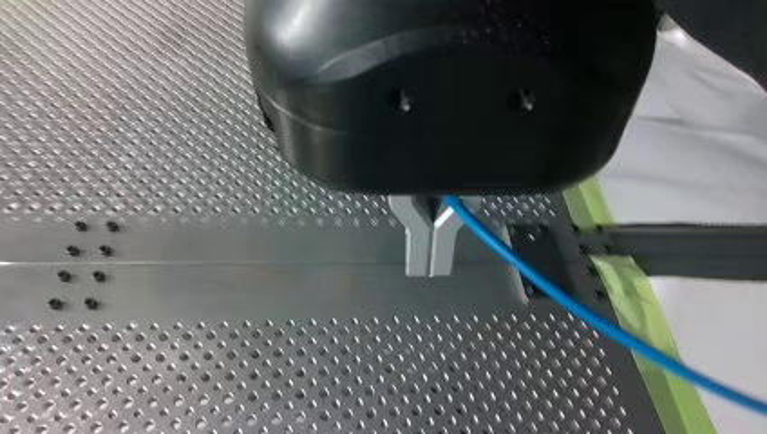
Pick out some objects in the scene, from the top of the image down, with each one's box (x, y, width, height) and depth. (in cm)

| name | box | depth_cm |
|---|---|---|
| green tape | [564, 179, 152, 255] | 51.3 |
| black plastic part | [579, 224, 188, 56] | 63.9 |
| black plastic part | [508, 224, 67, 74] | 60.7 |

